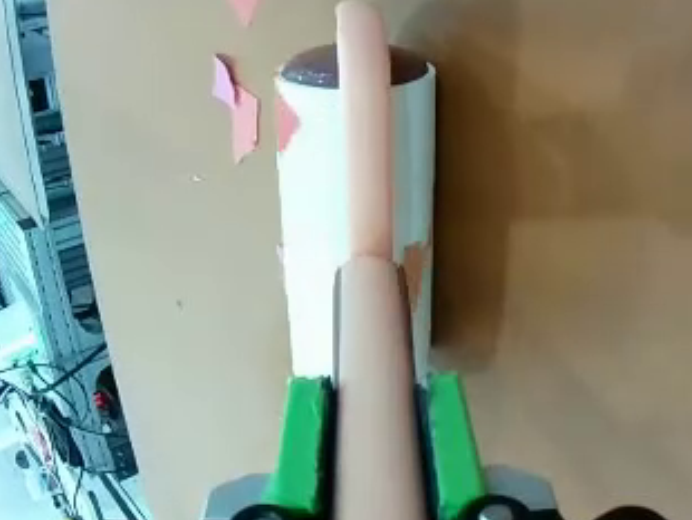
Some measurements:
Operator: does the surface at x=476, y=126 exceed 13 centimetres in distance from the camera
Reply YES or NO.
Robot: YES.
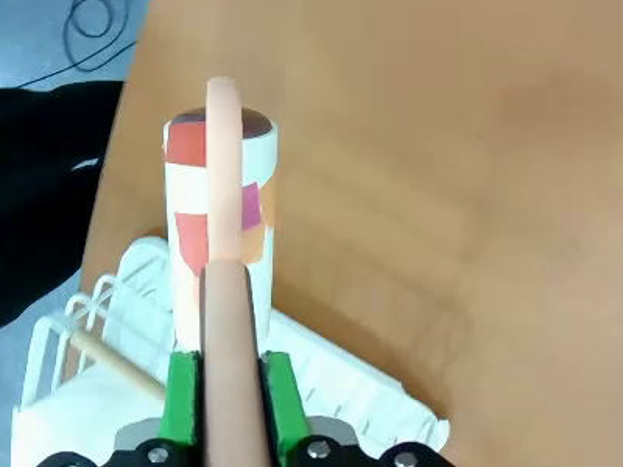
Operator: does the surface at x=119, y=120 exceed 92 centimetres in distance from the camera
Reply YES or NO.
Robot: NO.
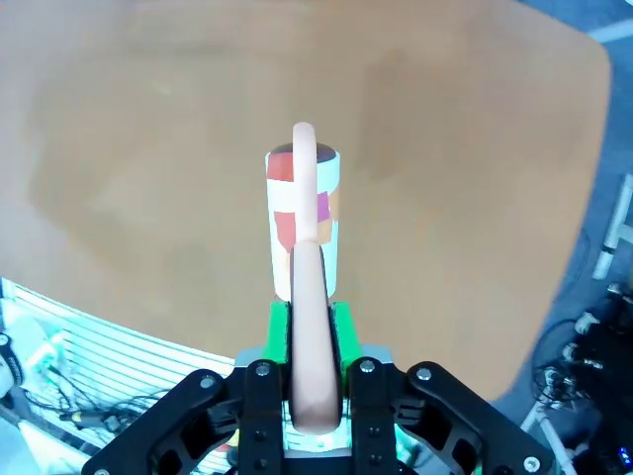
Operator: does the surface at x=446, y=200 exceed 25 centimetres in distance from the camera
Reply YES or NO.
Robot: YES.
